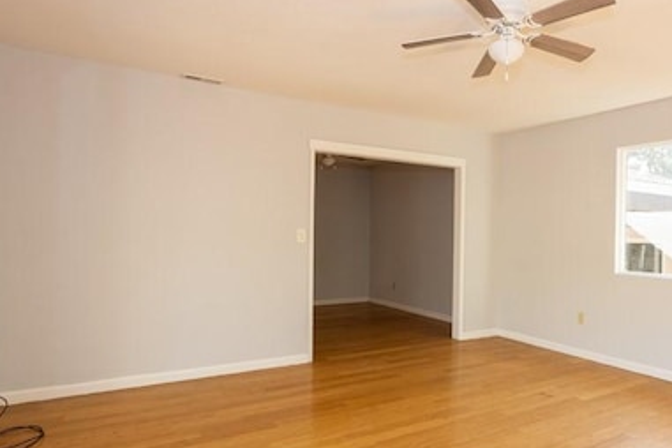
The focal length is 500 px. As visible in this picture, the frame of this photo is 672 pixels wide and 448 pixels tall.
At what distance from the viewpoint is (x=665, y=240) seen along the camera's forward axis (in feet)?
13.6

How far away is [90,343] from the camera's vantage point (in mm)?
4025

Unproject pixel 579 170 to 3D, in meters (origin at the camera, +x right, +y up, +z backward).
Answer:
(2.53, 0.56, -4.92)

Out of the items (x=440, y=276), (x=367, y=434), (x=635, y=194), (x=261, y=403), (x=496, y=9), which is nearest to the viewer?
(x=496, y=9)

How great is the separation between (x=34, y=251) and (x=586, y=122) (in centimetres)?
494

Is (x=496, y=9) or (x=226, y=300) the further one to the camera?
(x=226, y=300)

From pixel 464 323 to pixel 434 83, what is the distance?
289 cm

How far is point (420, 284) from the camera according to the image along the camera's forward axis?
7514 millimetres

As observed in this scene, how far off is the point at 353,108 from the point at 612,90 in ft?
7.78

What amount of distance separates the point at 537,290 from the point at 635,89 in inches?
92.0

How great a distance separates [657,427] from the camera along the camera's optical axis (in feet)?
9.46

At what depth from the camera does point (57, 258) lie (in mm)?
3972

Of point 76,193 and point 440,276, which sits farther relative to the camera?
point 440,276

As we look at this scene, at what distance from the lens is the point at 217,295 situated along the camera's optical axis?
446 centimetres

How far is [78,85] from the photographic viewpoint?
4103 millimetres

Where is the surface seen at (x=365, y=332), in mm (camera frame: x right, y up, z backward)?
(403, -1396, -6239)

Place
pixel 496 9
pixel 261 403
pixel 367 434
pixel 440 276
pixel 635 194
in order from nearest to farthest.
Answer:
pixel 496 9, pixel 367 434, pixel 261 403, pixel 635 194, pixel 440 276

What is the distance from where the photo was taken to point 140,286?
4.19m

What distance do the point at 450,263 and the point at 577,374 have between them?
118 inches

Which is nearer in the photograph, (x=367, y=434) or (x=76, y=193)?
(x=367, y=434)

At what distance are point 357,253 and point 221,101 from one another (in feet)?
15.9

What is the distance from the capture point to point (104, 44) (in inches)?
149

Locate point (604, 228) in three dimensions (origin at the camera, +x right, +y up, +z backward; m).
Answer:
(2.66, -0.04, -4.62)
